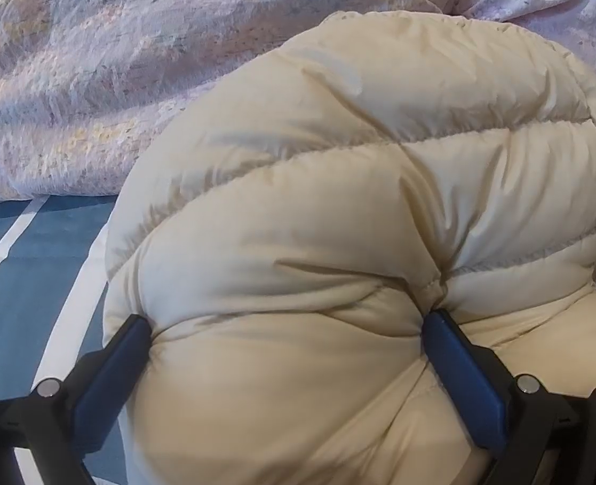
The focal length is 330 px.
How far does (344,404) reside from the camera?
8.4 cm

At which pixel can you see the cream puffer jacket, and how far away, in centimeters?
(369,210), 8.4 centimeters

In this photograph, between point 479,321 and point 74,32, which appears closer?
point 479,321

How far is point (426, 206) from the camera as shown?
0.090 metres

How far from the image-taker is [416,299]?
10.3cm

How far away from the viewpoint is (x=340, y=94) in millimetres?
86

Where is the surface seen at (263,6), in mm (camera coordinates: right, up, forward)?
(-23, 165, 186)

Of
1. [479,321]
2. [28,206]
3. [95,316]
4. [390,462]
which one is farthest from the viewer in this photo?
[28,206]

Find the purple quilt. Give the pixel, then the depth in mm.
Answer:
(119,38), 192 mm

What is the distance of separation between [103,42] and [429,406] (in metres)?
0.305

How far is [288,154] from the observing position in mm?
87

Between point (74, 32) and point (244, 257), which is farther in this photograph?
point (74, 32)

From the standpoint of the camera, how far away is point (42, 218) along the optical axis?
0.240 metres

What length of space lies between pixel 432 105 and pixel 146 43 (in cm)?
21.9

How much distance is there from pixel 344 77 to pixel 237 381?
3.49 inches

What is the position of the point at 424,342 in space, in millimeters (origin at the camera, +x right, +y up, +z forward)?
(44, -35, 105)

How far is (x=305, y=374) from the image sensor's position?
0.082 meters

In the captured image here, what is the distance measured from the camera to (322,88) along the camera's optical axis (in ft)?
0.281

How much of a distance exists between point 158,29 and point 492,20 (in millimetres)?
286
